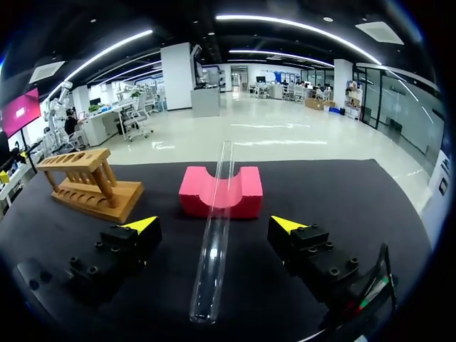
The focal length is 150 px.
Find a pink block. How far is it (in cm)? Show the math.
Position in the image: (244, 199)
Edges: (179, 192), (262, 192)
Size in the image = 262 − 179 = 83 px
Real size ≈ 7.9 cm
Depth = focal length × real size / size in the image = 150 × 7.9 / 83 = 14.3 cm
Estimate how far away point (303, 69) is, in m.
4.668
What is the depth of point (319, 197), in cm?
16.7
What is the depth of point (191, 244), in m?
0.128
